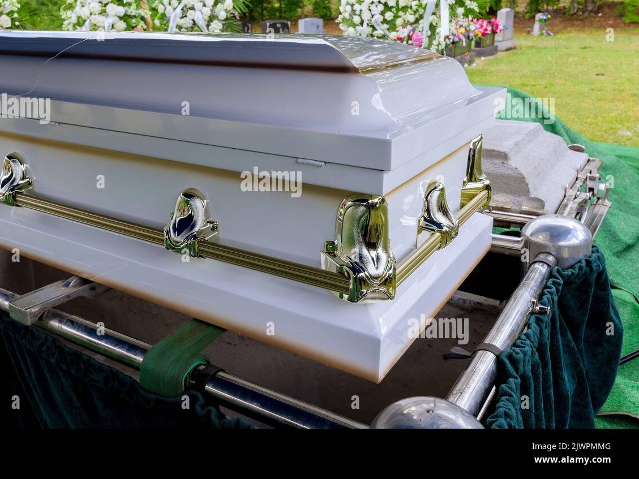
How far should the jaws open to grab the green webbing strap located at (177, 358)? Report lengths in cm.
About 10 centimetres
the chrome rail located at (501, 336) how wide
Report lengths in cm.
About 6 centimetres
